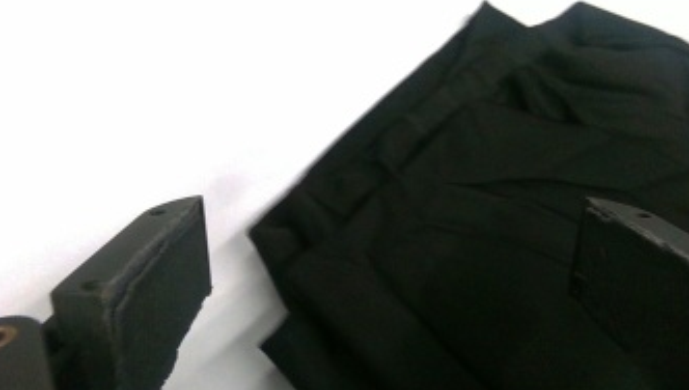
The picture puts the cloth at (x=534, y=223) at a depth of 5 in.
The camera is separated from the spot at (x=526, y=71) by 6 in.
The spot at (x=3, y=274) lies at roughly 5 in from the camera.
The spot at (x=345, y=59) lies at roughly 7 in from the camera.
